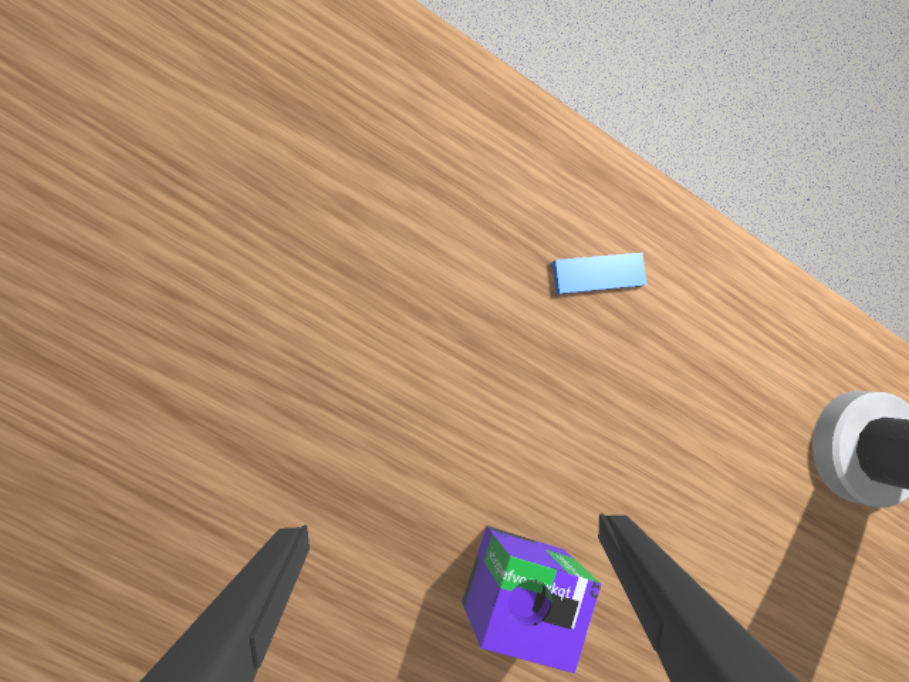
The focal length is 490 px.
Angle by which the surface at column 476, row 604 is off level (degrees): 90 degrees
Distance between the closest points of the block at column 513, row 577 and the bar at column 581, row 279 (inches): 6.8 in
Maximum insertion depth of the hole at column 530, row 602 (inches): 0.4 in
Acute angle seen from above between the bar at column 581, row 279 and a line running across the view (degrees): 7 degrees
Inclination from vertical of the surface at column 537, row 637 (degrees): 90 degrees
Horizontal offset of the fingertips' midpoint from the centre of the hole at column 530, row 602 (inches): 4.5 in
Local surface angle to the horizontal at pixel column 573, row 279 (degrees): 0 degrees
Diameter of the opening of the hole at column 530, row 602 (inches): 1.1 in
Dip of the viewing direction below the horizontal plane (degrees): 79 degrees
